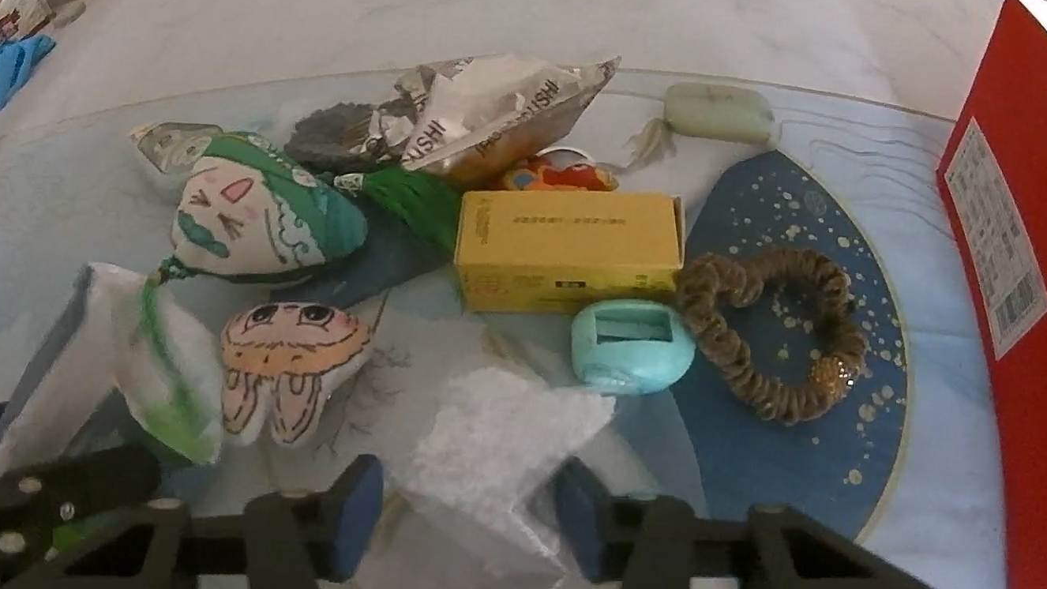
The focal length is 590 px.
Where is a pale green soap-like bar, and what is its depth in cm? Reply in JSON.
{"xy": [722, 110], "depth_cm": 23.3}
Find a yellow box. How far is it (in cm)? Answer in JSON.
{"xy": [564, 249], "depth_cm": 18.0}
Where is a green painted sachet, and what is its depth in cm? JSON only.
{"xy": [249, 221], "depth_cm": 19.8}
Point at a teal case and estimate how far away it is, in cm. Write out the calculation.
Pixel: (632, 347)
Opposite edges: (633, 299), (633, 395)
Size in the image = 395 − 299 = 96 px
Real size ≈ 2.9 cm
Distance = focal length × real size / size in the image = 590 × 2.9 / 96 = 17.8 cm
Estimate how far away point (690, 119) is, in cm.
23.7
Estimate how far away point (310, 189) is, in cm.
21.2
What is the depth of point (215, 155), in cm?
20.8
